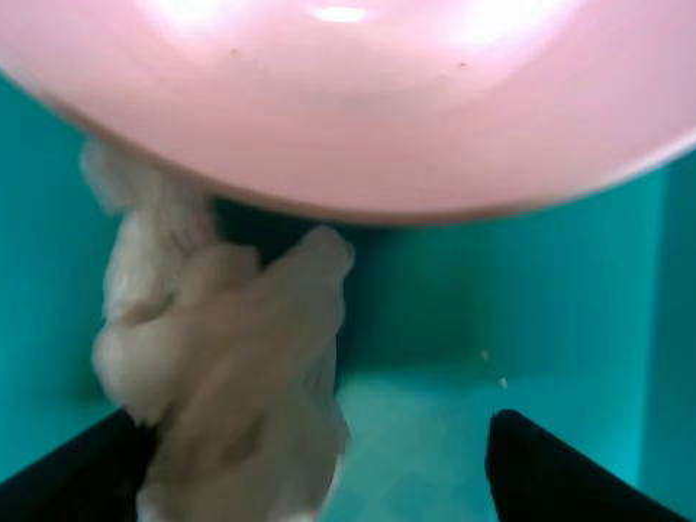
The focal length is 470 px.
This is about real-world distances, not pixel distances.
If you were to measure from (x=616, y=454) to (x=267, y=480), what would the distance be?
0.089m

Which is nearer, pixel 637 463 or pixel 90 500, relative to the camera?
pixel 90 500

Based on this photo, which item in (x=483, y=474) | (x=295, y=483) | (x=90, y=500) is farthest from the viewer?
(x=483, y=474)

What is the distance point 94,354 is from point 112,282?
2.3 centimetres

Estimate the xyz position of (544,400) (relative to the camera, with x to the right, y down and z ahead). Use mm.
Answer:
(47, 34, 115)

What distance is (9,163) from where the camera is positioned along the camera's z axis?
3.57 inches

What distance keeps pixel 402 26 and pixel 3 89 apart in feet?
0.255

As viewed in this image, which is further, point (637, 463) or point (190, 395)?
point (637, 463)

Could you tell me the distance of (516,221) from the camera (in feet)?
0.340

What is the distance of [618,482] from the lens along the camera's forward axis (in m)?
0.067

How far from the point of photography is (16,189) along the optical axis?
9.2 cm

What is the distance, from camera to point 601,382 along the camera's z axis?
0.115 meters

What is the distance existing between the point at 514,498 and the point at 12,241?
112 millimetres

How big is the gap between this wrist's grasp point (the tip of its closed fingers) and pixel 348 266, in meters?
0.034

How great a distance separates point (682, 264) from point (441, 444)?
67 mm

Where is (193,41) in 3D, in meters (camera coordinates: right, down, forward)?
(-0.028, -0.040, 0.085)

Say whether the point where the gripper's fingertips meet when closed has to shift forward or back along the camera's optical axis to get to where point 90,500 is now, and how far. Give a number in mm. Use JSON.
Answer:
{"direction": "back", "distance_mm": 25}

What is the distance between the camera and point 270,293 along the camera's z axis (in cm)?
9.0

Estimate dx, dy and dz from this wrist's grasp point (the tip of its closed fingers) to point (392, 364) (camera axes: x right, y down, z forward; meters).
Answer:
(0.016, -0.010, 0.015)

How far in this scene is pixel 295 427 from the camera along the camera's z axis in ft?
0.297

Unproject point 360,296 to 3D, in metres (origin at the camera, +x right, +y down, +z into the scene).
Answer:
(0.003, 0.008, 0.105)

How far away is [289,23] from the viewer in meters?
0.088

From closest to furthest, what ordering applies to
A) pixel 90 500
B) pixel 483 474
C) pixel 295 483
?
1. pixel 90 500
2. pixel 295 483
3. pixel 483 474

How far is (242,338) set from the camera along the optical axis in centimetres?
8.8

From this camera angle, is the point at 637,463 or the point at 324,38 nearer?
the point at 324,38

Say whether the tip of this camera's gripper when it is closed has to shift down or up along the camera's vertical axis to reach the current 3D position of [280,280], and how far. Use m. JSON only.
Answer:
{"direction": "up", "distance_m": 0.030}

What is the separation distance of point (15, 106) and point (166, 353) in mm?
56
